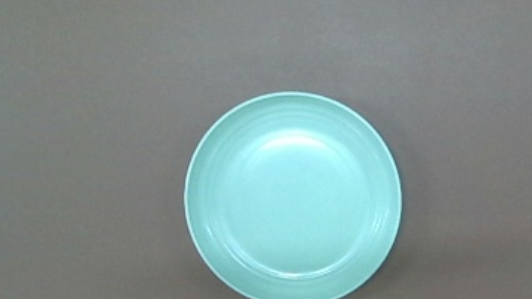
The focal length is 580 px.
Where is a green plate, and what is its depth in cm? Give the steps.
Pixel: (292, 186)
Edge pixels: (216, 122), (370, 277)
Span in the image = √((370 − 216)² + (277 − 122)²) = 218 px
True span ≈ 19.8 cm
Depth = focal length × true span ÷ span in the image = 580 × 19.8 ÷ 218 = 52.7 cm
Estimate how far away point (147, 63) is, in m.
0.53
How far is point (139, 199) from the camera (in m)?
0.55
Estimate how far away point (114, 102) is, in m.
0.54
